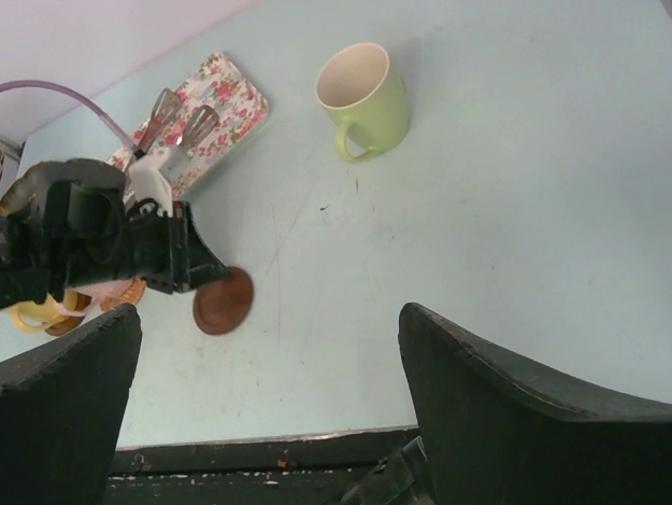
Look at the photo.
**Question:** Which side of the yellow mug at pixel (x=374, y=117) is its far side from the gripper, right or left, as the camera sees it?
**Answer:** right

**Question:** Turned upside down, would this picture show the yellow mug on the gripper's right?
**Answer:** no

